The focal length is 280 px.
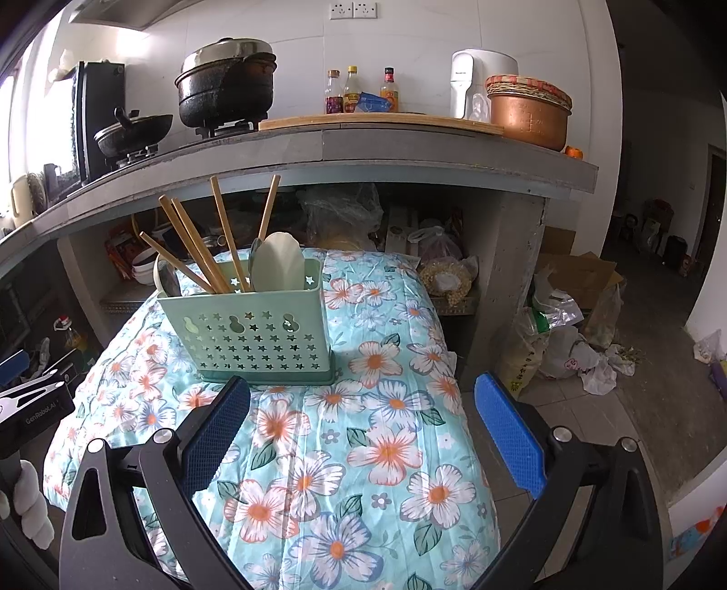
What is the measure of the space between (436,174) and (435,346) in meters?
0.336

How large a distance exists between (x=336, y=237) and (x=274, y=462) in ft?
2.017

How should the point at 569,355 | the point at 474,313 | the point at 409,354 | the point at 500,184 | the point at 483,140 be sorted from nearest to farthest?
1. the point at 409,354
2. the point at 483,140
3. the point at 500,184
4. the point at 474,313
5. the point at 569,355

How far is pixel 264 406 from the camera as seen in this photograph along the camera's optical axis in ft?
0.941

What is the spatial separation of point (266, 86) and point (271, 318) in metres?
0.657

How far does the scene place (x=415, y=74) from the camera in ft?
2.463

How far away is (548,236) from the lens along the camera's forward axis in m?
1.086

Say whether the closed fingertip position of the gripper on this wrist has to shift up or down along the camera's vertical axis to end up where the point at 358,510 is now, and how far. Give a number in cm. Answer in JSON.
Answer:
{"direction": "down", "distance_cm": 15.0}

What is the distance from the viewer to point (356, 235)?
723 millimetres

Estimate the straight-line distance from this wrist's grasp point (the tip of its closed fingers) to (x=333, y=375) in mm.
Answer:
219

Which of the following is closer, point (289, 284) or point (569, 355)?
point (289, 284)

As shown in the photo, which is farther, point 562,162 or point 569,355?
point 569,355

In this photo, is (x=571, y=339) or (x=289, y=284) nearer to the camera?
(x=289, y=284)

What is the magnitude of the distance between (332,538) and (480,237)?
706mm

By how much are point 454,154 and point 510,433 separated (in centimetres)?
48.8

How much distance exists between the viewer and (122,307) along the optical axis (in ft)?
2.388

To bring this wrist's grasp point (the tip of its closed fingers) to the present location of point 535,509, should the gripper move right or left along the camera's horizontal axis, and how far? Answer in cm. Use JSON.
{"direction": "right", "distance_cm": 3.7}

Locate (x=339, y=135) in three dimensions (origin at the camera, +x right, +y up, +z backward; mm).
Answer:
(-35, 283, -421)

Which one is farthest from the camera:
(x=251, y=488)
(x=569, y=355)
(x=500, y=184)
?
(x=569, y=355)

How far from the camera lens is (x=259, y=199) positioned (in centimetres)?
87.1

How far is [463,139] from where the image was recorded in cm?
41.8

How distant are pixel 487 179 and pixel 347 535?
24.19 inches

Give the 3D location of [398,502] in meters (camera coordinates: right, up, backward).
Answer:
(0.034, -0.182, -0.201)

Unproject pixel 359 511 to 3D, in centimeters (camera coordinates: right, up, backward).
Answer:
(-0.1, -18.7, -19.6)

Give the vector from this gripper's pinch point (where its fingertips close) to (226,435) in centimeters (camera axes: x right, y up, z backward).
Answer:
(-4.8, -1.1, 4.7)

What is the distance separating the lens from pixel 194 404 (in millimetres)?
276

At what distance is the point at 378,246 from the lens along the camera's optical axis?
0.770 metres
